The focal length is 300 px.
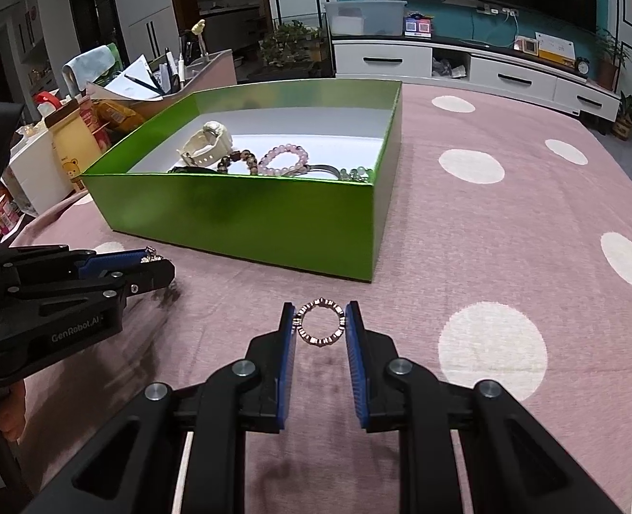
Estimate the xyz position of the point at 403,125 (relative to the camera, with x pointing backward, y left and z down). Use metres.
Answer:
(-0.346, -0.114, -0.171)

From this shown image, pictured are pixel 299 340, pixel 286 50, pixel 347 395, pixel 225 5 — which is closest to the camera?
pixel 347 395

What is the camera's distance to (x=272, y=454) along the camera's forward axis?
0.124 meters

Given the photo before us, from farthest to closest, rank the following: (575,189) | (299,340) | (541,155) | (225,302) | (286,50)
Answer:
(286,50) → (541,155) → (575,189) → (225,302) → (299,340)

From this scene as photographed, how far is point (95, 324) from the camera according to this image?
0.102m

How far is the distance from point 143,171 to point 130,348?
0.217 meters

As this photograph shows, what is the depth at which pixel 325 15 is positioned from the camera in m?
1.518

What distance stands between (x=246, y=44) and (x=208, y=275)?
3.913 meters

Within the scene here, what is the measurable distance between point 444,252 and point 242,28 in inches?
154.17

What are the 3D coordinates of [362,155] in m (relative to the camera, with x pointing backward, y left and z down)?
(-0.296, -0.048, -0.106)

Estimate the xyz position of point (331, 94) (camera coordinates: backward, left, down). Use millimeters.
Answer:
(-293, -16, -180)

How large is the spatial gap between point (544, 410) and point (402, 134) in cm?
32.1

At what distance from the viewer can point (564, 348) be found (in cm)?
13.1

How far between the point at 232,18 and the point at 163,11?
1.117 meters

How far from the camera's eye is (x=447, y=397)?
70 mm

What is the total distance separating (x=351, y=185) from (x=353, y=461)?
0.443ft

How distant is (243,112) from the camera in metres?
0.342

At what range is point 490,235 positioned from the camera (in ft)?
0.665

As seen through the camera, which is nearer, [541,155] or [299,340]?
[299,340]

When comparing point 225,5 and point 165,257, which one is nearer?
point 165,257

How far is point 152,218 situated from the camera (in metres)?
0.215

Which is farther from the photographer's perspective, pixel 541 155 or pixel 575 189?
pixel 541 155

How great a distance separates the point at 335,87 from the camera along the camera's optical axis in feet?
0.936
